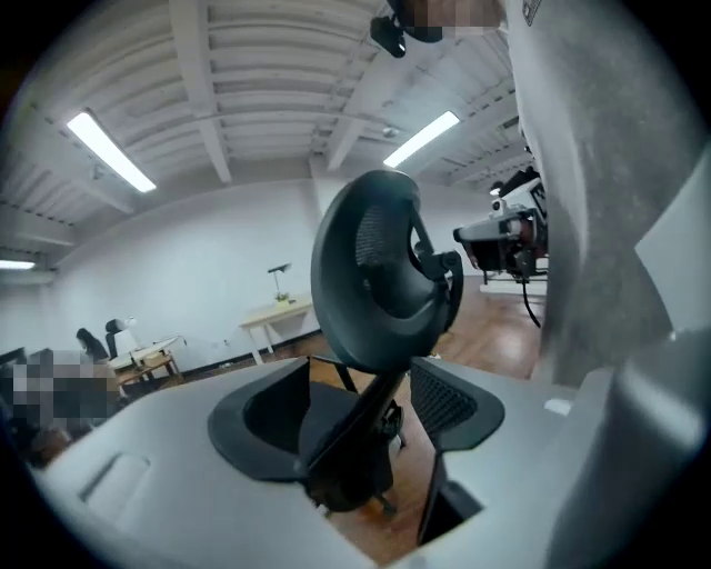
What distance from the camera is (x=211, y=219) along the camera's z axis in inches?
75.20

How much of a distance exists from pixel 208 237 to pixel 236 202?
2.137ft

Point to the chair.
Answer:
(378, 288)

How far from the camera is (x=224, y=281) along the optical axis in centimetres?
205.5

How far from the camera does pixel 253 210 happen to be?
2.191m

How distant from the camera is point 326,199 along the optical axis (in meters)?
2.475

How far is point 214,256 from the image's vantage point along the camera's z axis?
1975mm

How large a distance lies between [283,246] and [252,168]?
1.350 metres

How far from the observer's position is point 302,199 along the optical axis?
252.1cm

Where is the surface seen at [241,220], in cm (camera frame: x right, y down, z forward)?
(-170.5, -90.6, 212.2)

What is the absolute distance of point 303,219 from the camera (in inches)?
100.59

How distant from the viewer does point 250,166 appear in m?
2.029

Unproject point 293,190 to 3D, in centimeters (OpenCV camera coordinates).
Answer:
(-102.2, -148.3, 244.1)
